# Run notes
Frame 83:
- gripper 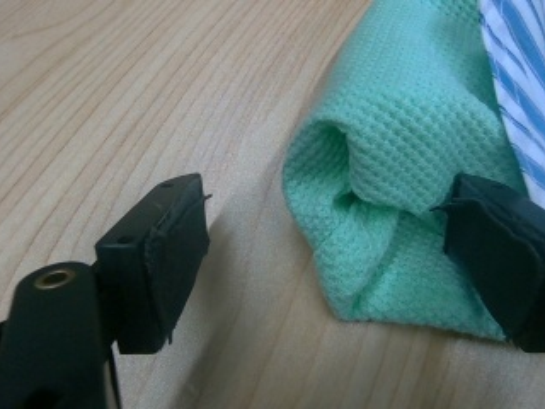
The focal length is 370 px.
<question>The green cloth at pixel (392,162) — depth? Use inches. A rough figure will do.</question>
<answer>3 in</answer>
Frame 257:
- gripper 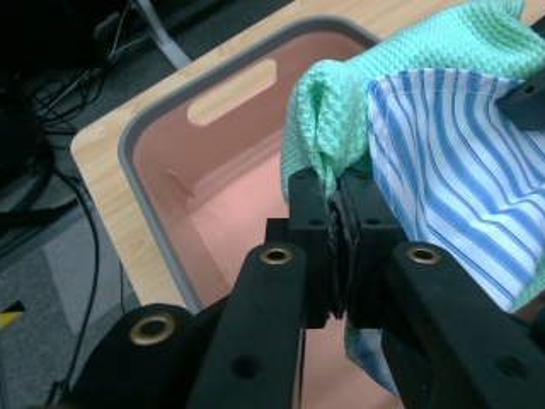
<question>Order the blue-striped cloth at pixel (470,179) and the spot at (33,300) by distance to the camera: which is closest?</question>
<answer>The blue-striped cloth at pixel (470,179)</answer>
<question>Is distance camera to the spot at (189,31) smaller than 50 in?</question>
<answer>No</answer>
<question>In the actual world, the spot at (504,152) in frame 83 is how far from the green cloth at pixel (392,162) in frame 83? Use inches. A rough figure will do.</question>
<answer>1 in</answer>
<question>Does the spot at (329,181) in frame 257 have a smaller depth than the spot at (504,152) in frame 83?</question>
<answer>No</answer>
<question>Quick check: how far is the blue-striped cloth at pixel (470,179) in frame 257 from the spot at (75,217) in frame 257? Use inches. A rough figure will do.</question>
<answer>52 in</answer>
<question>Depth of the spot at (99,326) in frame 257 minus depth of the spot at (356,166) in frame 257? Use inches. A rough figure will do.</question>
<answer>35 in</answer>
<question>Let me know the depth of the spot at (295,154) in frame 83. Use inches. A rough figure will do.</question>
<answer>3 in</answer>
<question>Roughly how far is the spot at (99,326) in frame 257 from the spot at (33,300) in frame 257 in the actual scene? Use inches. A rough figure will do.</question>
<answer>10 in</answer>
